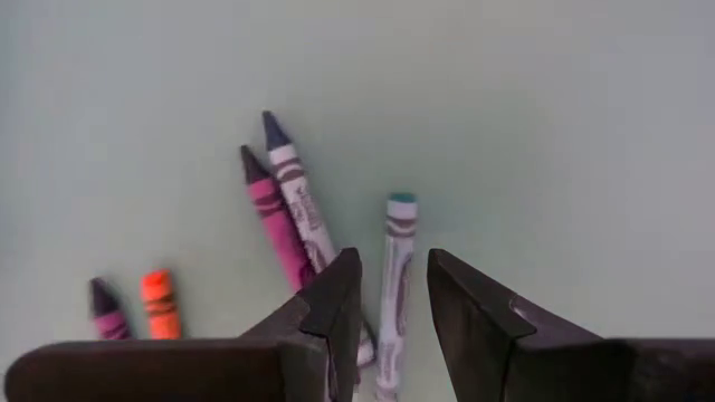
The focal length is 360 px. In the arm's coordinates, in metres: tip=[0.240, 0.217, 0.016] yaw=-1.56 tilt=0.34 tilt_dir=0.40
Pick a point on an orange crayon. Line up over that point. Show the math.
Orange crayon: at (158, 288)
Spot straight below the gripper: (394, 266)
Offset right in the image ~ -0.077 m
Offset up in the image ~ -0.008 m
Image right, in the arm's axes = (cos(yaw), sin(yaw)) = (cos(-1.56), sin(-1.56)) = (0.011, -1.000)
Image up, in the arm's axes = (-sin(yaw), cos(yaw)) = (1.000, 0.011)
Move = offset right * image right + offset up * image up = -0.077 * (0.011, -1.000) + (-0.008) * (1.000, 0.011) = (-0.009, 0.077) m
Target = tip + move = (0.240, 0.217) + (-0.009, 0.077) = (0.231, 0.294) m
Distance to move = sqrt((-0.009)**2 + 0.077**2) = 0.078 m
Already lined up (within 0.02 m)? 0.078 >= 0.02, so no
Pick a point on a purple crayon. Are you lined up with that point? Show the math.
Purple crayon: at (110, 322)
Spot straight below the gripper: (394, 266)
Offset right in the image ~ -0.095 m
Offset up in the image ~ -0.020 m
Image right, in the arm's axes = (cos(yaw), sin(yaw)) = (cos(-1.56), sin(-1.56)) = (0.011, -1.000)
Image up, in the arm's axes = (-sin(yaw), cos(yaw)) = (1.000, 0.011)
Move = offset right * image right + offset up * image up = -0.095 * (0.011, -1.000) + (-0.020) * (1.000, 0.011) = (-0.021, 0.095) m
Target = tip + move = (0.240, 0.217) + (-0.021, 0.095) = (0.219, 0.312) m
Distance to move = sqrt((-0.021)**2 + 0.095**2) = 0.097 m
Lined up (within 0.02 m)? 0.097 >= 0.02, so no
